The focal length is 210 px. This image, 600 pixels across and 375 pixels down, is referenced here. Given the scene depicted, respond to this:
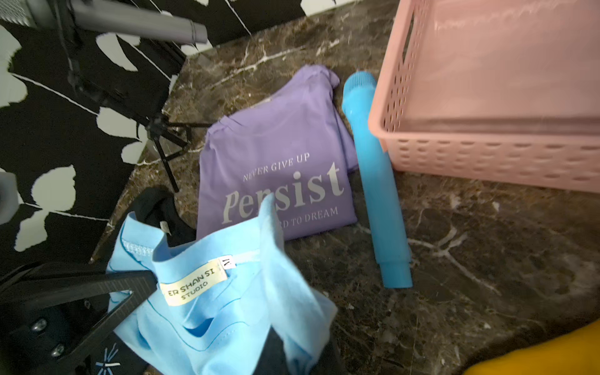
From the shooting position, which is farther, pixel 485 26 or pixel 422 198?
pixel 485 26

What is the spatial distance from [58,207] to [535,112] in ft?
2.802

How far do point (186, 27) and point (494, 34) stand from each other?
1.360 feet

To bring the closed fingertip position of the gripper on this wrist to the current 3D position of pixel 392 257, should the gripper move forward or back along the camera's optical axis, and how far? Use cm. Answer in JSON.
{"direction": "forward", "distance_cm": 9.7}

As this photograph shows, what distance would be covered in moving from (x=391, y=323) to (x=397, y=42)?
0.249 m

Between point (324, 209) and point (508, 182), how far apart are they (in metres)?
0.172

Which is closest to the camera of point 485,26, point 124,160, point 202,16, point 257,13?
point 485,26

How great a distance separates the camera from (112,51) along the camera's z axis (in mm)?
546

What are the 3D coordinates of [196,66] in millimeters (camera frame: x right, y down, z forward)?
(-286, -336, 598)

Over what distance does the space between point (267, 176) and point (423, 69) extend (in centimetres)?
24.1

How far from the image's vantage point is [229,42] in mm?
548

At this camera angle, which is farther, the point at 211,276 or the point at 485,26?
the point at 485,26

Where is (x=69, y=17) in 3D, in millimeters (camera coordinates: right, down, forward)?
(-265, -191, 245)

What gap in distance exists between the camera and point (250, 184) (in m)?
0.323

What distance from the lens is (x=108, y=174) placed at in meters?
0.568

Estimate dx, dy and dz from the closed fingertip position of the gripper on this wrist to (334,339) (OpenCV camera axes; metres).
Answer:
(0.038, 0.091, 0.122)

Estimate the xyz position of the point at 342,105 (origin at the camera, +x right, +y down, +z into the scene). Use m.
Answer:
(0.058, -0.102, 0.266)

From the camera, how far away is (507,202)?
0.618 feet

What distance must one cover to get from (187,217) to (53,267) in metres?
0.240

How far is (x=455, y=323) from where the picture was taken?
0.179 m

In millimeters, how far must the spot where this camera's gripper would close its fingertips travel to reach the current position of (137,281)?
132

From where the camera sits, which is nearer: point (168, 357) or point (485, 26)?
point (168, 357)

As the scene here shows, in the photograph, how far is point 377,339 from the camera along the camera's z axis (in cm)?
20.1

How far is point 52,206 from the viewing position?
1.613 ft

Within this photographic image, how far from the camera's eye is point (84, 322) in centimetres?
14.5

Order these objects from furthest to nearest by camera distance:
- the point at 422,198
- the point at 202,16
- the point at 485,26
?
the point at 202,16 → the point at 485,26 → the point at 422,198

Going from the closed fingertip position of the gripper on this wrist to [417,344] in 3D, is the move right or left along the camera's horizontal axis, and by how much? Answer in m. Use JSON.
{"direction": "right", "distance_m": 0.107}
